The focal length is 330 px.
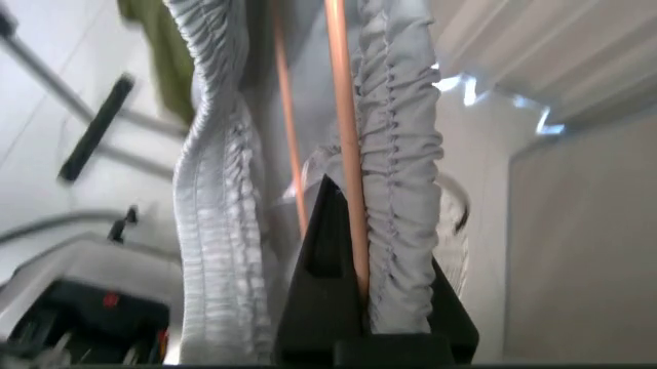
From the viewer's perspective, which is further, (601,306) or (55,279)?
(601,306)

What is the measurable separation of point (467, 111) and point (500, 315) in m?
0.85

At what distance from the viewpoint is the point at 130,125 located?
1.16 metres

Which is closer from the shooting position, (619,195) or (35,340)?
(35,340)

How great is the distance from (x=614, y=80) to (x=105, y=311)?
72.08 inches

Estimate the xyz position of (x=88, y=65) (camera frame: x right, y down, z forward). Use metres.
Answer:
(-0.848, -0.430, 1.191)

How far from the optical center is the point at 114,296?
30.35 inches

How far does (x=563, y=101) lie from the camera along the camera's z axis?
146.9 centimetres

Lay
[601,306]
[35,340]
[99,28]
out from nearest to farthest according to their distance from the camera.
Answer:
[35,340], [601,306], [99,28]

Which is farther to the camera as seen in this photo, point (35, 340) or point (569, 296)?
point (569, 296)

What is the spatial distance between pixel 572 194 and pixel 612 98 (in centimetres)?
48.5

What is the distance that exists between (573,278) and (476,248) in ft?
1.05

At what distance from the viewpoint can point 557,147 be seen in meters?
1.29

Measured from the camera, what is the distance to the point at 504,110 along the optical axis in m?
1.51

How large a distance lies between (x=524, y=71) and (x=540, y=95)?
198 mm

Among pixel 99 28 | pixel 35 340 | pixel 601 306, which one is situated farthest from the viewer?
pixel 99 28

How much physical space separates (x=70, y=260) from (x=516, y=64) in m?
1.56

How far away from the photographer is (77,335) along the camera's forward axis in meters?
0.73

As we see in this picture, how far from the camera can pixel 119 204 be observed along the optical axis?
1.07 metres

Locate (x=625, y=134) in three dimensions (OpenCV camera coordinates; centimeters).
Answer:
(97.2, -16.3, 107.5)

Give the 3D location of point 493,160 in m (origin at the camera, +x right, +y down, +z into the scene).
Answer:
(0.720, -0.106, 1.436)

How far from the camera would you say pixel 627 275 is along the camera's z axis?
94.6cm

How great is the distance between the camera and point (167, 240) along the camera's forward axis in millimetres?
1061
